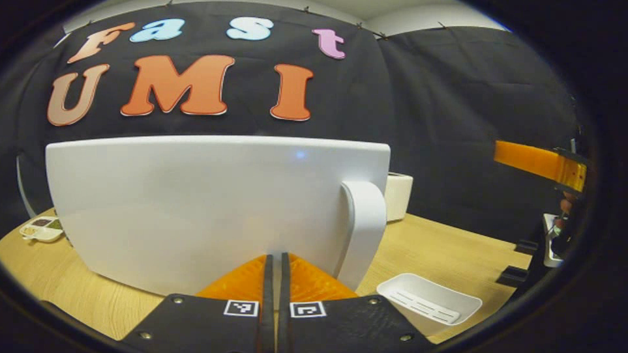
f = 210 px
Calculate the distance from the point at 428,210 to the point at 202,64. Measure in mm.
1059 millimeters.
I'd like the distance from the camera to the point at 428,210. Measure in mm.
762 millimeters.
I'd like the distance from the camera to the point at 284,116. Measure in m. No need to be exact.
0.65 meters.
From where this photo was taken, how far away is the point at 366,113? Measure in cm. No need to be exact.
76 centimeters.
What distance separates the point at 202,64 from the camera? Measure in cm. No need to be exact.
55 centimeters.
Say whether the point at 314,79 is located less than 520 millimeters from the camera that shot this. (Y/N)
N.
